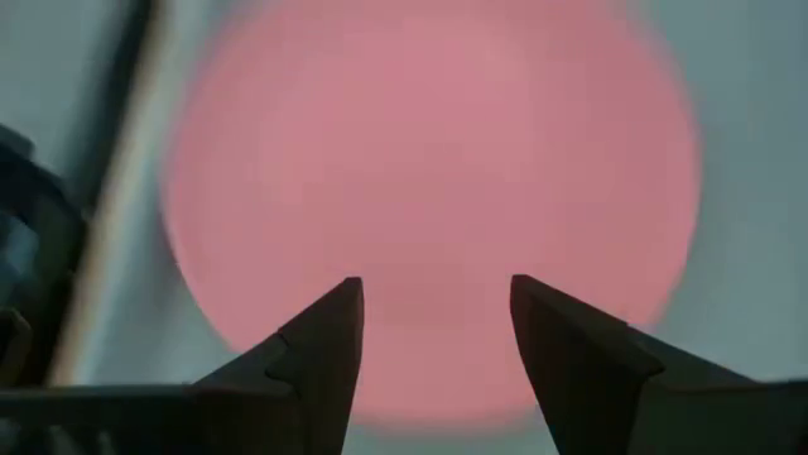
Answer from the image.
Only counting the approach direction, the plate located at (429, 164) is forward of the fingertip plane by 11 centimetres.
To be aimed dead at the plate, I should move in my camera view up.
